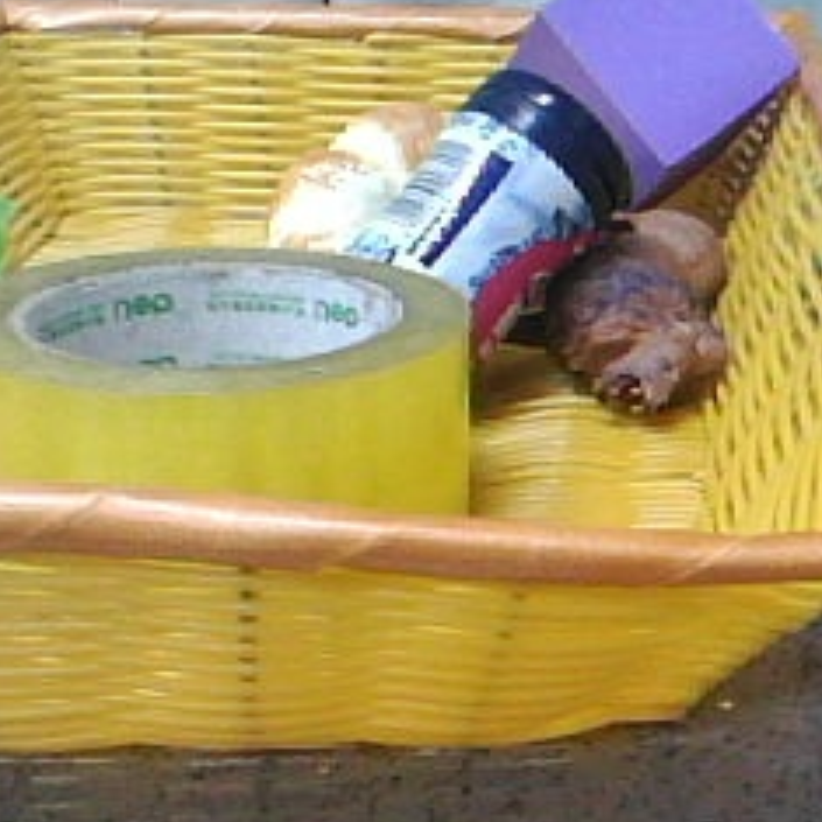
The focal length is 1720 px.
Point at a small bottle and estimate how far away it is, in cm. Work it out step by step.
Position in the image: (526, 176)
Opposite edges: (430, 148), (565, 261)
Span in the image = sqrt((565 - 430)^2 + (261 - 148)^2) = 176 px
Actual span: about 4.4 cm
Distance = focal length * actual span / span in the image = 1720 * 4.4 / 176 = 43.0 cm
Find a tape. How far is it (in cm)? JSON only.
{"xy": [292, 376], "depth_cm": 32.1}
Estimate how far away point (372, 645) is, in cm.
27.8
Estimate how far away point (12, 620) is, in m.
0.27
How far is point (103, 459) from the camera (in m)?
0.32
